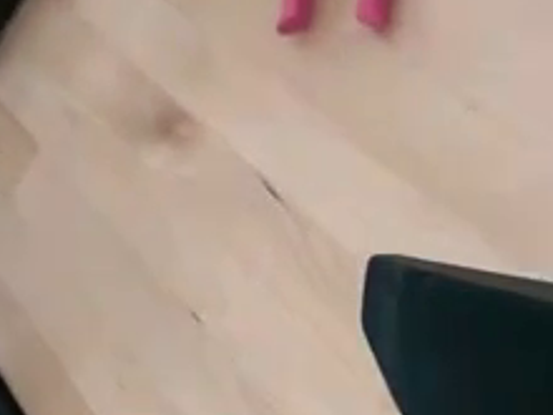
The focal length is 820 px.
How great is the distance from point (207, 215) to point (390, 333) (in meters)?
0.40

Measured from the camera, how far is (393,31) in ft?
1.54

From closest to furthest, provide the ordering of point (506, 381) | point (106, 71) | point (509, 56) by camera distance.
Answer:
point (506, 381) < point (509, 56) < point (106, 71)

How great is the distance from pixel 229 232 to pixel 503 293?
40.9cm

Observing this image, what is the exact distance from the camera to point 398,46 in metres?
0.47

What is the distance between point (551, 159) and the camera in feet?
1.39

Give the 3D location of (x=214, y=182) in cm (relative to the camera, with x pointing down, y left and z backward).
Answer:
(-1.6, 3.9, -50.9)

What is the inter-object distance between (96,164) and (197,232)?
100 millimetres

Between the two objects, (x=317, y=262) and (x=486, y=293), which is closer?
(x=486, y=293)

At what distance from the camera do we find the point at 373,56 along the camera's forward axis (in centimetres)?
47.4

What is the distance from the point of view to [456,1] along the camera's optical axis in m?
0.46

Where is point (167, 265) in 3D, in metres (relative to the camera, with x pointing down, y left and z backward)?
(0.036, 0.069, -0.515)

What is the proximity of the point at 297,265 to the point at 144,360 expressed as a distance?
118 mm

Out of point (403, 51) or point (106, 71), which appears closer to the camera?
point (403, 51)

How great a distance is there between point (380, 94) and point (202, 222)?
13.0 cm

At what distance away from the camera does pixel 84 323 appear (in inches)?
21.28

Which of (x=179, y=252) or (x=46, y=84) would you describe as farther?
(x=46, y=84)

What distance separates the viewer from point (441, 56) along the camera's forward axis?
1.494 feet

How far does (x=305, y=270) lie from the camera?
47.0cm

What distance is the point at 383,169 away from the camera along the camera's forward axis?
1.511 ft

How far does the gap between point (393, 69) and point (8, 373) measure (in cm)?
33.3

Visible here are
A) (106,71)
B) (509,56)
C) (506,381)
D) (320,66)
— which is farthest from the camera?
(106,71)

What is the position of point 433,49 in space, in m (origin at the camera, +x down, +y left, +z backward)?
(-0.084, -0.080, -0.458)
